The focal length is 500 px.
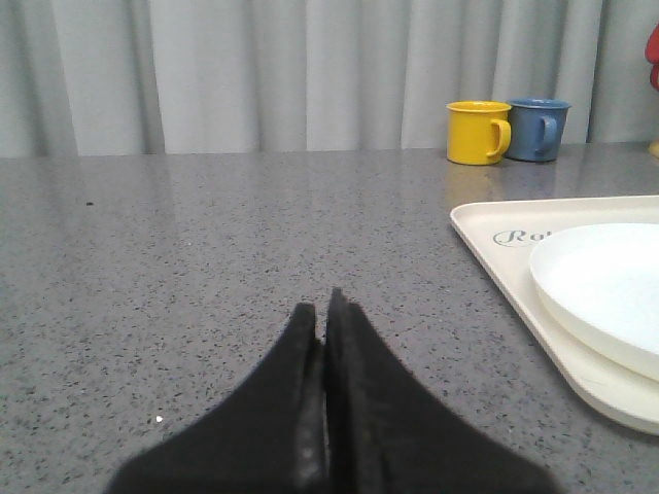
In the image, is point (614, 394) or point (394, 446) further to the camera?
point (614, 394)

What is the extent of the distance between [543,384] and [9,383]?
0.260m

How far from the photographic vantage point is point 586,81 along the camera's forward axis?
27.09 inches

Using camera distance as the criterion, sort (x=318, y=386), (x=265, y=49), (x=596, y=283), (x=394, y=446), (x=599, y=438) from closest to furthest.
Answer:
(x=394, y=446), (x=318, y=386), (x=599, y=438), (x=596, y=283), (x=265, y=49)

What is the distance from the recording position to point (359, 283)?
0.341 metres

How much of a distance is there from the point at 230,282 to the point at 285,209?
15.1cm

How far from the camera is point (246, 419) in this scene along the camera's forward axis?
0.230 feet

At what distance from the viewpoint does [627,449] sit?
205 mm

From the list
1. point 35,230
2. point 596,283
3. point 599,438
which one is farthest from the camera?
point 35,230

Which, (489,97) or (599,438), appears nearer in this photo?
(599,438)

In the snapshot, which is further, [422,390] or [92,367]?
[92,367]

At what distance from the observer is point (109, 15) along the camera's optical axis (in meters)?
0.638

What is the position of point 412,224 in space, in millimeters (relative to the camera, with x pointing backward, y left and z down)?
(-439, -72, 1)

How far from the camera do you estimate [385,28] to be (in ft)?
2.198

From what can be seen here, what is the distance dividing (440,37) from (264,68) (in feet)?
0.775

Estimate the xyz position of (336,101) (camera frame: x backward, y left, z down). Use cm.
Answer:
(-69.2, -0.8, -16.8)

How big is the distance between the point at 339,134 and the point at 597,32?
1.197 feet

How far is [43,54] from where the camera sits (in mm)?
666

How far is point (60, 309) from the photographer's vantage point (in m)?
0.319

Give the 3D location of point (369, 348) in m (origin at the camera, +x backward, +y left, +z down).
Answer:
(-0.094, -0.007, 0.023)

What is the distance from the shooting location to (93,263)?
0.381 metres

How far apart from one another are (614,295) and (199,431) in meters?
0.310

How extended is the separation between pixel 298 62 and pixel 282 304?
0.447 meters
